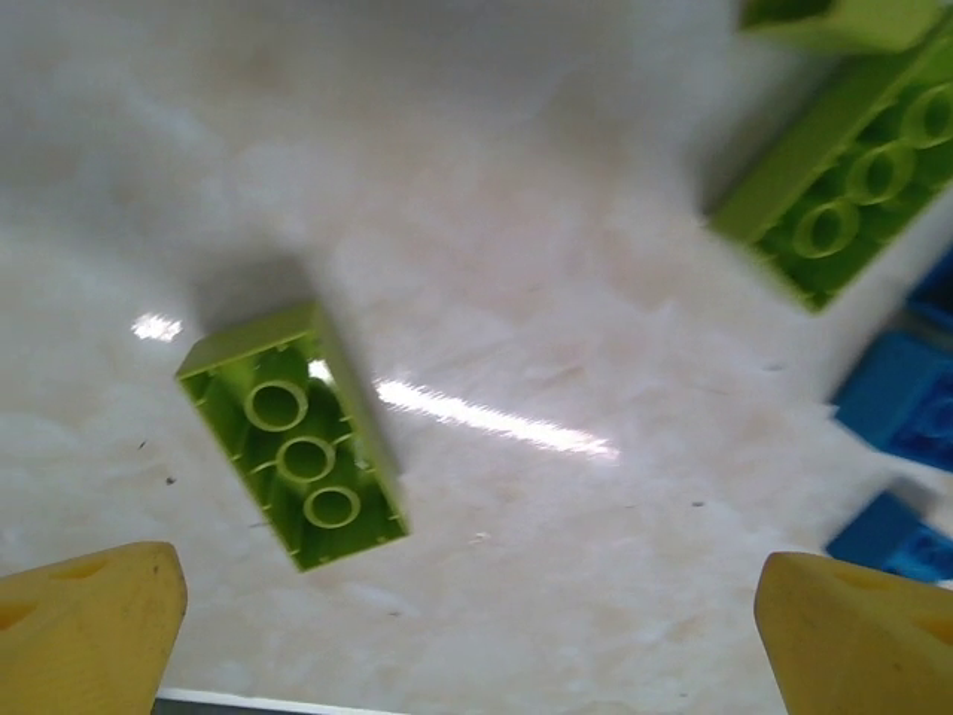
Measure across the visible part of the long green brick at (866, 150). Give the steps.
Real span ≈ 3.6 cm
Edges: (814, 102), (926, 204)
Span in the image = √((926 − 814)² + (204 − 102)²) = 151 px
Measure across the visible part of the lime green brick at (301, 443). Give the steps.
Real span ≈ 6.5 cm
Edges: (241, 326), (358, 551)
Span in the image = √((358 − 241)² + (551 − 326)²) = 254 px
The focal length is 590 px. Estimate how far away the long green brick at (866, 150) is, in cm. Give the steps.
Depth = focal length × real span ÷ span in the image = 590 × 3.6 ÷ 151 = 14.1 cm
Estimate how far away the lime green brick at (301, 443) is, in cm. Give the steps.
Depth = focal length × real span ÷ span in the image = 590 × 6.5 ÷ 254 = 15.1 cm
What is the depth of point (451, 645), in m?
0.210
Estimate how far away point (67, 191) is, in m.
0.126
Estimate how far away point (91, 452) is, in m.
0.154
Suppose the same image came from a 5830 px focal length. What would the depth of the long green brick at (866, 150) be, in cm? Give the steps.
Depth = focal length × real span ÷ span in the image = 5830 × 3.6 ÷ 151 = 139.0 cm
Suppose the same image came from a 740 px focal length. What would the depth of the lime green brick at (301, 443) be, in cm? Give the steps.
Depth = focal length × real span ÷ span in the image = 740 × 6.5 ÷ 254 = 18.9 cm
